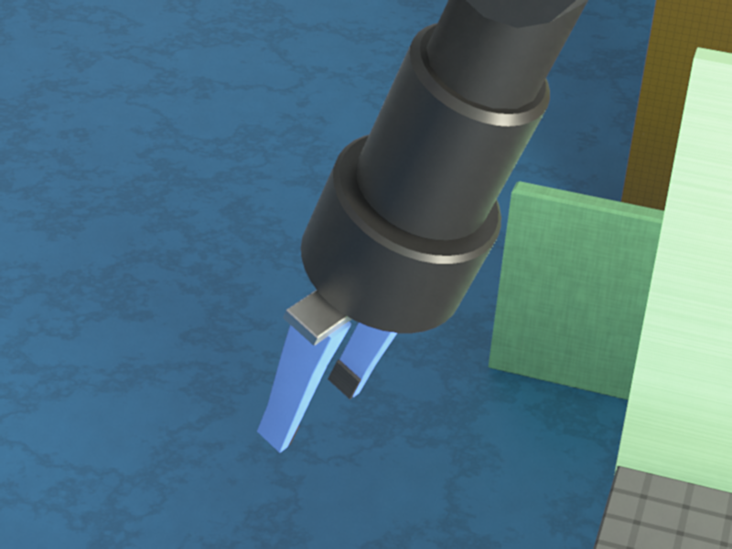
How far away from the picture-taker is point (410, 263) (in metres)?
0.643

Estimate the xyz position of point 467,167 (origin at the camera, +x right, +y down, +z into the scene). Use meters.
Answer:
(0.038, -0.040, 0.617)

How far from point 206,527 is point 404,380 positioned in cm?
43.0

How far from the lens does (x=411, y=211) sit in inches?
25.02

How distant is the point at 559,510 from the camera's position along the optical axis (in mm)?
2132

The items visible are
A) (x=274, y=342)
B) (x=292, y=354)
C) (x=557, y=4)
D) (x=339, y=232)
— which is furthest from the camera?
(x=274, y=342)

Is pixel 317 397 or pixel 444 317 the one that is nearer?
pixel 444 317

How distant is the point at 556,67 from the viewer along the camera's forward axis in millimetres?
3336

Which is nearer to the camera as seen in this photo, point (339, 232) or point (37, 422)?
point (339, 232)

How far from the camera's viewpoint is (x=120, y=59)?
126.77 inches

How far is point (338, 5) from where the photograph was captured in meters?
3.530

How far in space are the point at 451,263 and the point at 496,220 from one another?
0.034 metres

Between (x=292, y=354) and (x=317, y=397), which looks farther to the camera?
(x=317, y=397)

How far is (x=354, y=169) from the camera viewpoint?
661mm

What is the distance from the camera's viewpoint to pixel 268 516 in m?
2.080

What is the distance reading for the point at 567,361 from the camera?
7.705 ft

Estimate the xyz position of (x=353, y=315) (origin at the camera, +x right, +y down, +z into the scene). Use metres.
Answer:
(-0.005, 0.017, 0.669)

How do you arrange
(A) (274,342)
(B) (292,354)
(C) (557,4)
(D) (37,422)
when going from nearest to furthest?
(C) (557,4)
(B) (292,354)
(D) (37,422)
(A) (274,342)

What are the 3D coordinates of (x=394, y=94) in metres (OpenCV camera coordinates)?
(0.011, -0.068, 0.622)

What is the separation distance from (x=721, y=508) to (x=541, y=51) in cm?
60.2

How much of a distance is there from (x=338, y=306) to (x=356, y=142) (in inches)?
2.67

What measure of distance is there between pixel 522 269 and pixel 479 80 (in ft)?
5.620

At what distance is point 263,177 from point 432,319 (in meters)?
2.190
